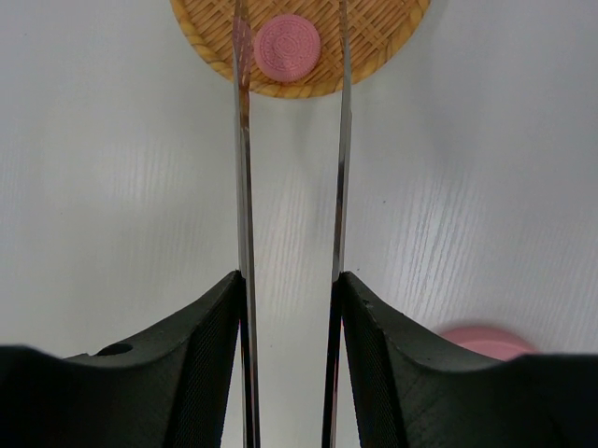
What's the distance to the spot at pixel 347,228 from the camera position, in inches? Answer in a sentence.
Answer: The spot at pixel 347,228 has a depth from the camera of 10.7 in.
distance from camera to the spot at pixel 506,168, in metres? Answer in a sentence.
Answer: The spot at pixel 506,168 appears at a camera distance of 0.252 m.
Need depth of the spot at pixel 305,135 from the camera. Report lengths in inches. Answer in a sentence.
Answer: Seen from the camera, the spot at pixel 305,135 lies at a depth of 10.4 in.
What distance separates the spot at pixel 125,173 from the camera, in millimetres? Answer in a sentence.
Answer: In camera coordinates, the spot at pixel 125,173 has a depth of 284 mm.
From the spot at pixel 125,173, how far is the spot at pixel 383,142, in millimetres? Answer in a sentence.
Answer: Measured in 3D, the distance from the spot at pixel 125,173 to the spot at pixel 383,142 is 197 mm.
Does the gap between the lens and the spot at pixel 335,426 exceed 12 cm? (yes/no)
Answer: Yes.
